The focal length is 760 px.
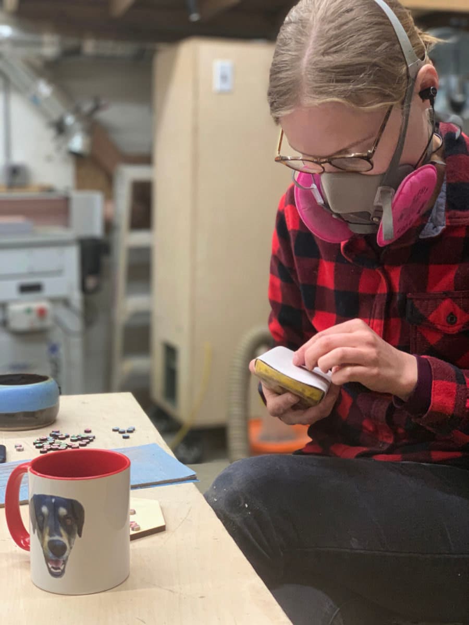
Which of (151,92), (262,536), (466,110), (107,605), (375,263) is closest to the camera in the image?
(107,605)

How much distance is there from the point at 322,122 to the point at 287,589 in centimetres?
49

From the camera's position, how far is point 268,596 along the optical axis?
560mm

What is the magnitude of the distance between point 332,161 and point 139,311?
90.5 inches

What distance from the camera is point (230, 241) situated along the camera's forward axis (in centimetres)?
260

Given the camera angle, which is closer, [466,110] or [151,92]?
[466,110]

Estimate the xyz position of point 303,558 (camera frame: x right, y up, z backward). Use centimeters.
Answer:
(7, -26, -82)

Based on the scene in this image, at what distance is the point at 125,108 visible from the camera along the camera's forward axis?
3.17 metres

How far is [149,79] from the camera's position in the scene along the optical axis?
319 cm

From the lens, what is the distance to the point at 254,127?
8.43 ft

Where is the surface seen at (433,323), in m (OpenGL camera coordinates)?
(0.24, -0.01, -0.91)

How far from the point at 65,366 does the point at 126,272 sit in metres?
0.58

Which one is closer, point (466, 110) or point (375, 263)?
point (375, 263)

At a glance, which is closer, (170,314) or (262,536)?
(262,536)

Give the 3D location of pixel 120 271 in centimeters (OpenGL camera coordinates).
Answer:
(-44, 16, -297)

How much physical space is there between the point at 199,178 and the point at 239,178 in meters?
0.14

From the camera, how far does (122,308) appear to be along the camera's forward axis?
3016mm

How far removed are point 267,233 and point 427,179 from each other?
1.81m

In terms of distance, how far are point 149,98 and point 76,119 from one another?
377 millimetres

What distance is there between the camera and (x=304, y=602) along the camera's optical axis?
0.77 meters

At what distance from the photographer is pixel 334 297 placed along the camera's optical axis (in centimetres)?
100

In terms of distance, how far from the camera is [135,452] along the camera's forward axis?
2.72 ft

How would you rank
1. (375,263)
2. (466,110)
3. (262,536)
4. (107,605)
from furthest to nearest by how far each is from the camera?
(466,110) → (375,263) → (262,536) → (107,605)
